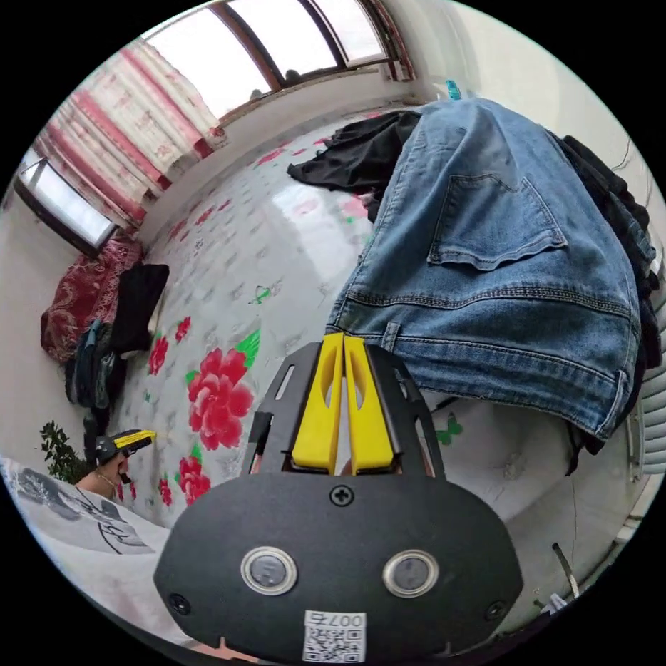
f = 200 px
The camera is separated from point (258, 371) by 34.7 centimeters.
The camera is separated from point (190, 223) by 98.2 centimeters.
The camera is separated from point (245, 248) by 53.9 centimeters.
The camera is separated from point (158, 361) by 52.0 centimeters.
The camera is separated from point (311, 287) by 38.1 centimeters.
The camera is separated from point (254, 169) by 95.7 centimeters.
